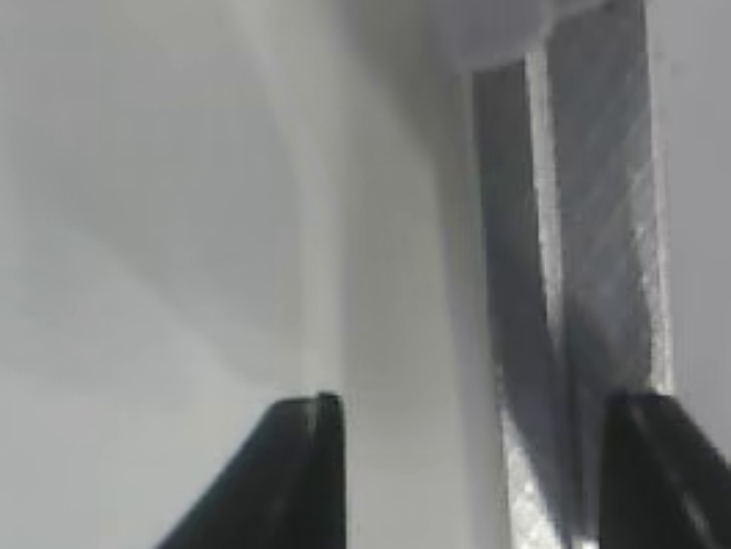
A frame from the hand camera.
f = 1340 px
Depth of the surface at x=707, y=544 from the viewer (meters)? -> Approx. 0.090m.
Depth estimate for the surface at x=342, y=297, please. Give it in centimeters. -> Approx. 12.9cm.
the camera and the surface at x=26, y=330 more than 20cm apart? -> No.
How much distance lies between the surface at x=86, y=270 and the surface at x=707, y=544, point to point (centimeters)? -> Approx. 6.4cm.
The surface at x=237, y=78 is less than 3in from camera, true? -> No.
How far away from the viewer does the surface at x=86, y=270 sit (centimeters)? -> Approx. 12.9cm.
